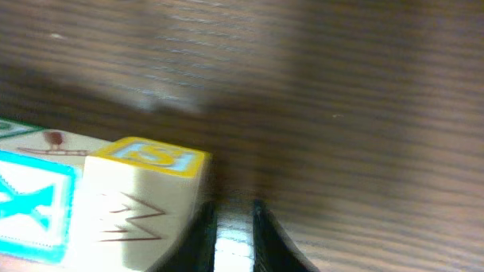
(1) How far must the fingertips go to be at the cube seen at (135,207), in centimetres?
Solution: roughly 3.8 centimeters
